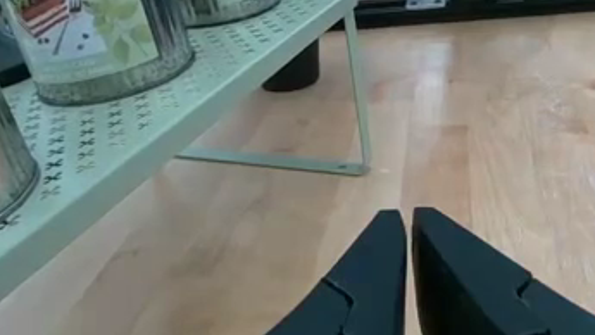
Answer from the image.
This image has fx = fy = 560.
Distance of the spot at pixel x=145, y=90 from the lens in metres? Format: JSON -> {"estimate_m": 0.257}
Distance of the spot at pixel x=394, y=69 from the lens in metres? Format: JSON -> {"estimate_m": 0.580}
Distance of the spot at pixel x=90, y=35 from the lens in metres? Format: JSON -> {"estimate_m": 0.237}
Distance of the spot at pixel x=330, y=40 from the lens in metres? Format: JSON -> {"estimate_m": 0.693}
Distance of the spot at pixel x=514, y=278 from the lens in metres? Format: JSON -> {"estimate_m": 0.073}
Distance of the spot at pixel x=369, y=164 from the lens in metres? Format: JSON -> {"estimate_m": 0.423}
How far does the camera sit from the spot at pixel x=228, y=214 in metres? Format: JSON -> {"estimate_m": 0.401}
